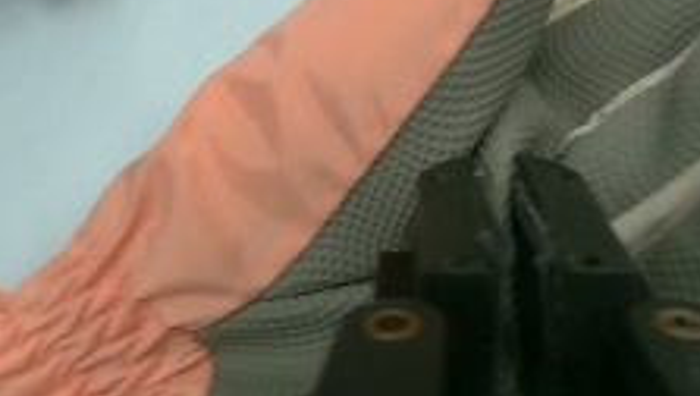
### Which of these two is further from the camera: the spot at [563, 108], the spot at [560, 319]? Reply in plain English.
The spot at [563, 108] lies farther out.

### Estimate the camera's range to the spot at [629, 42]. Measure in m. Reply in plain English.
I'd say 0.121 meters.

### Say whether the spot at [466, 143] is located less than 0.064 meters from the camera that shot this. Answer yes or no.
no

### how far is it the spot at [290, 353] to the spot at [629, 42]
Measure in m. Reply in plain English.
Estimated: 0.089 meters.

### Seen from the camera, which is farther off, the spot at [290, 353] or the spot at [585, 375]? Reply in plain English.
It's the spot at [290, 353].

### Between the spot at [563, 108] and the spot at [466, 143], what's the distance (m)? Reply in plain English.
~0.028 meters

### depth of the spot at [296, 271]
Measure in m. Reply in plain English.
The spot at [296, 271] sits about 0.138 meters away.

